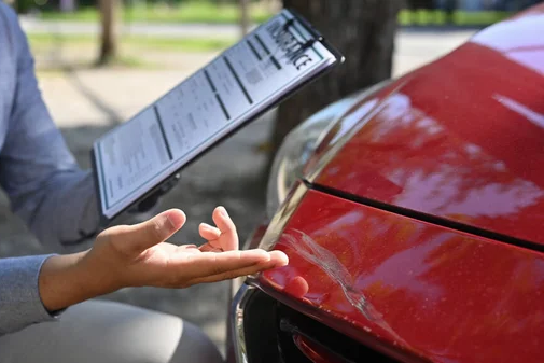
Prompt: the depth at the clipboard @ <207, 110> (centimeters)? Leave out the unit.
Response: 119.0

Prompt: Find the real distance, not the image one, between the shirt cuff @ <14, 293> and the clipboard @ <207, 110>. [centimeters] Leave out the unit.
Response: 28.3

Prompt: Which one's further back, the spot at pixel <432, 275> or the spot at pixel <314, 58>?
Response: spot at pixel <314, 58>

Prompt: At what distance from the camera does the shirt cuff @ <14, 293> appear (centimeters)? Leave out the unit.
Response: 104.5

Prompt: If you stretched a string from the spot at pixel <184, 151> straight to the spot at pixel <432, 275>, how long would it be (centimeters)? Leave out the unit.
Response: 29.6

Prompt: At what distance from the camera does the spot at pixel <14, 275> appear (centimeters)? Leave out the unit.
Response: 104.8

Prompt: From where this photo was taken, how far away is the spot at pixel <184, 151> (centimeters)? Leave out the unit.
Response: 114.6

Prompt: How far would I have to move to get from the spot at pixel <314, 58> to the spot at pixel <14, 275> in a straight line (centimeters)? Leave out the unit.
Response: 34.9

